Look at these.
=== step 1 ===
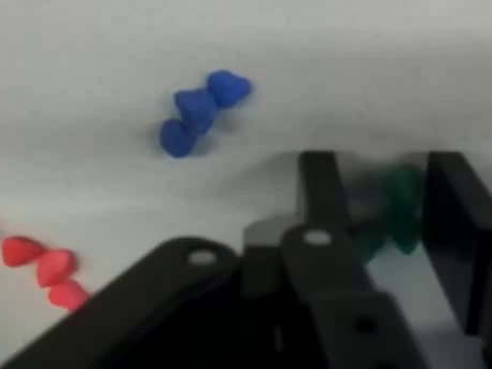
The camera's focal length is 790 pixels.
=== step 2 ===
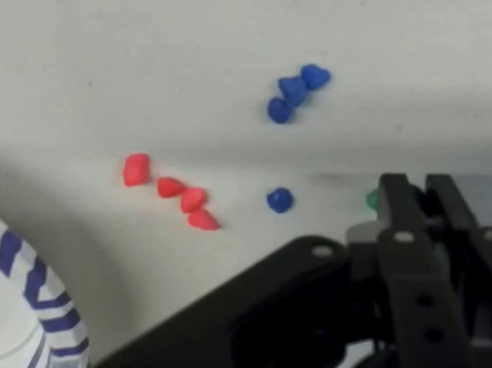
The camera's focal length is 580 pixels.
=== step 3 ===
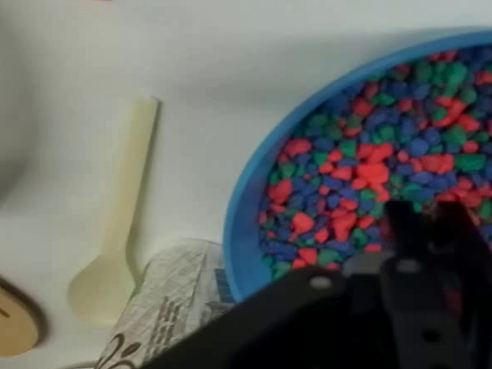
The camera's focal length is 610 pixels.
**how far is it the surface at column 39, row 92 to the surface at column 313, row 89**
11.2 centimetres

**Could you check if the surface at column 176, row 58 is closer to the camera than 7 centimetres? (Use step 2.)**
no

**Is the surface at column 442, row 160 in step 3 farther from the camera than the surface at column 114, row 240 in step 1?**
yes

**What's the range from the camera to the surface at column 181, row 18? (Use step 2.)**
16.4 centimetres

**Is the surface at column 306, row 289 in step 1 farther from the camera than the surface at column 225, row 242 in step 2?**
no

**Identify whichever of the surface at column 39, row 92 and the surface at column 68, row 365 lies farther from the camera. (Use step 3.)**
the surface at column 68, row 365

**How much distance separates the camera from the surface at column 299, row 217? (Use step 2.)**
19.8 centimetres

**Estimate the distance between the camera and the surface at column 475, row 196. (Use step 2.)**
18.7 centimetres

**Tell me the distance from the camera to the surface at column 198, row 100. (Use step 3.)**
25.3 centimetres

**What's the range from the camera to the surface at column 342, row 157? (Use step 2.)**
18.3 centimetres

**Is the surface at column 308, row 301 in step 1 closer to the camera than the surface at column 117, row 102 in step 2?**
yes

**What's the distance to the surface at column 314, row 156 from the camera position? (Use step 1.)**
16.1 centimetres

